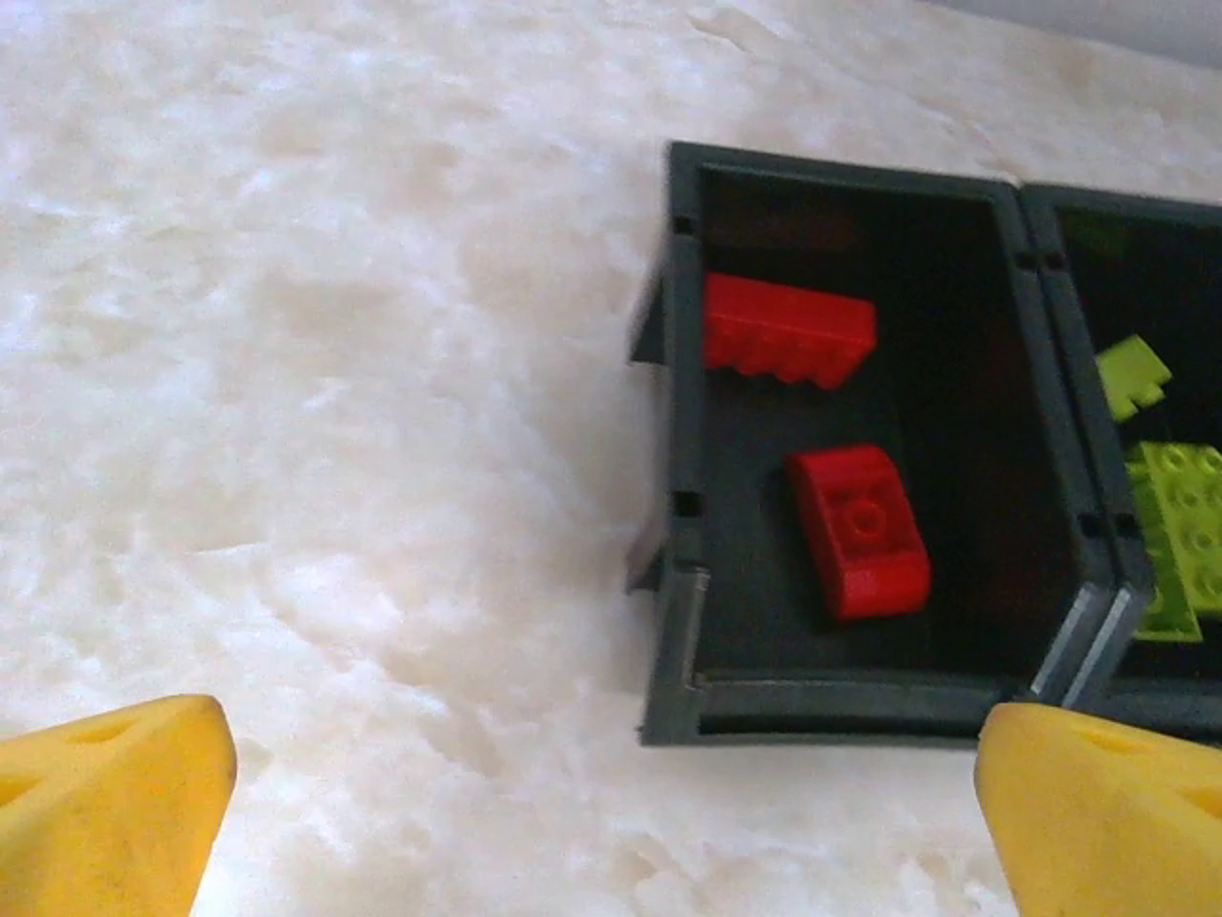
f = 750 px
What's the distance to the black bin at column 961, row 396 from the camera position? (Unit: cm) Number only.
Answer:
25.9
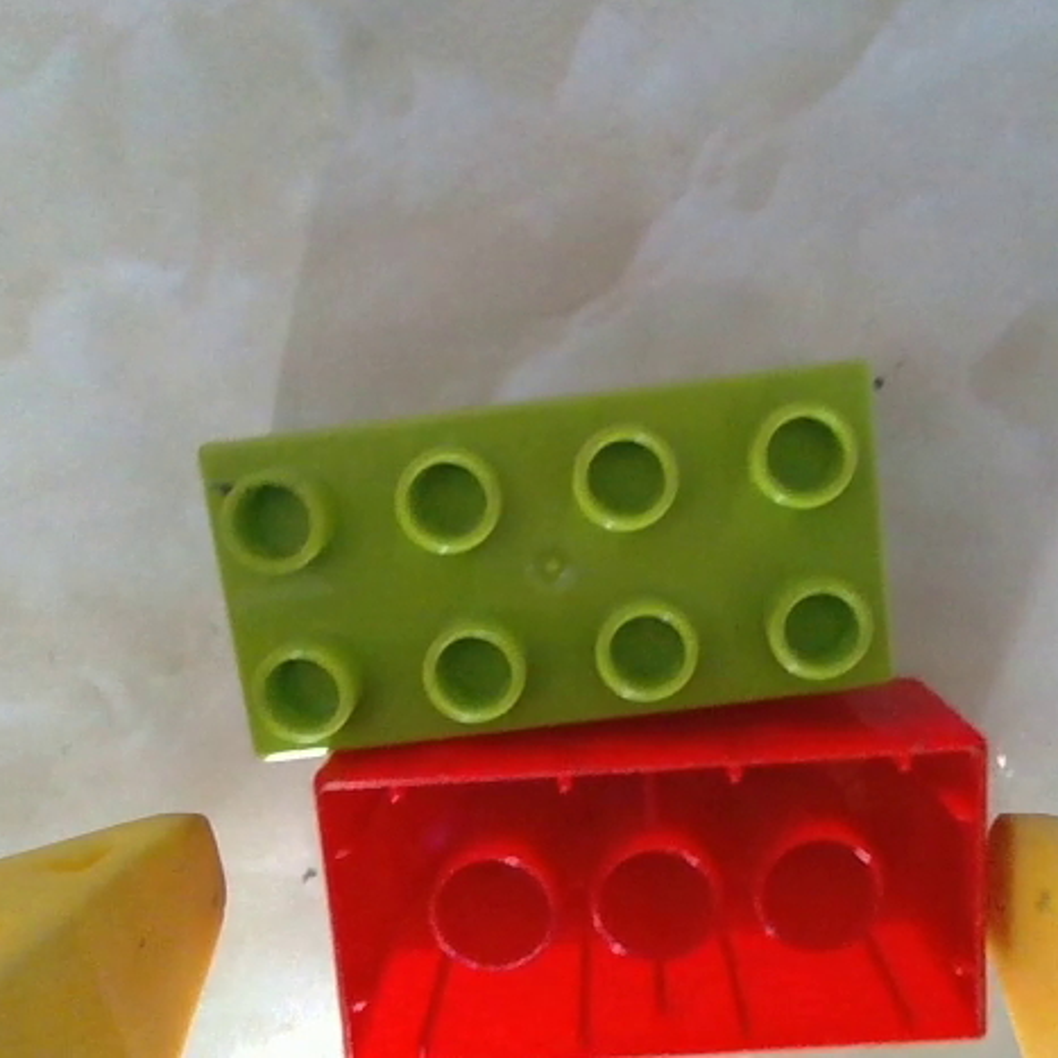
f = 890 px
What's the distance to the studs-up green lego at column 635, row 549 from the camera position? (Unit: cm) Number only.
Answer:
8.2
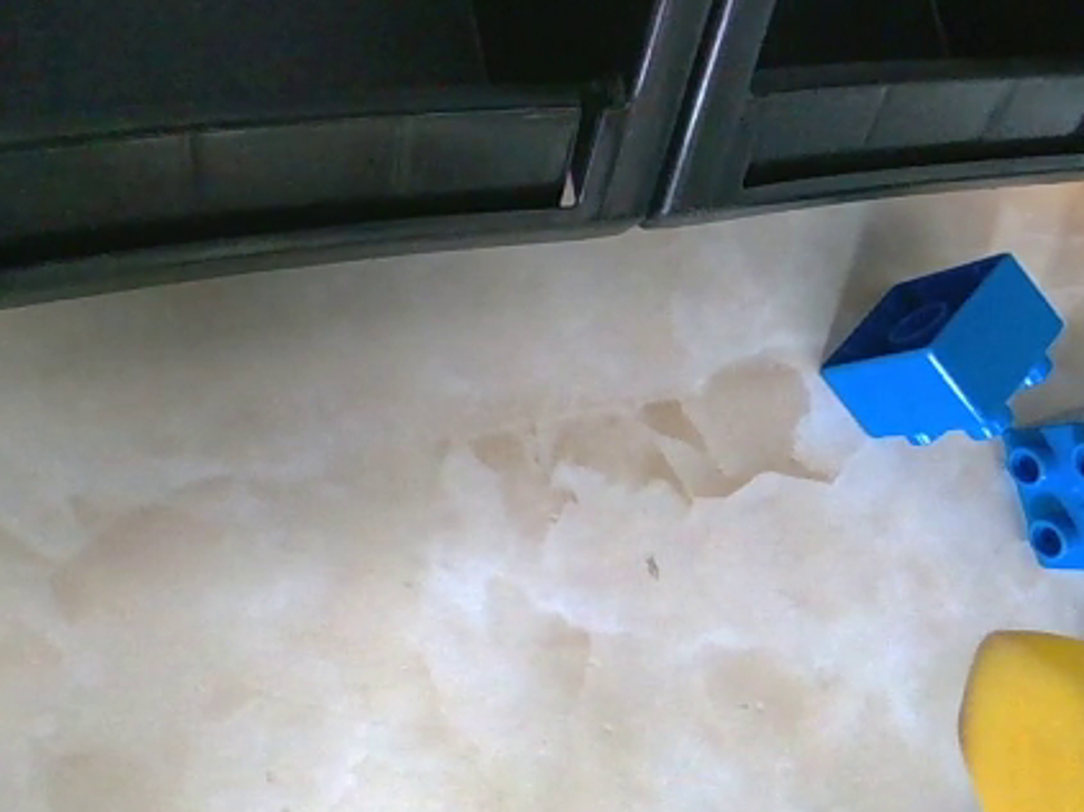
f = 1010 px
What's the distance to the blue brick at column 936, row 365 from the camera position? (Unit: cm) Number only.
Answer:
18.6
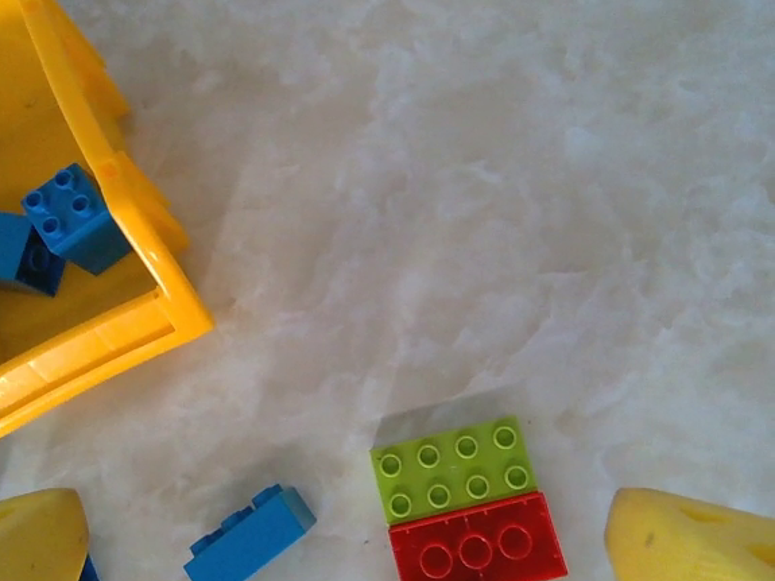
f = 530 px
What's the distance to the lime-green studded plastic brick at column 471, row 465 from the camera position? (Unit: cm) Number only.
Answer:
21.8
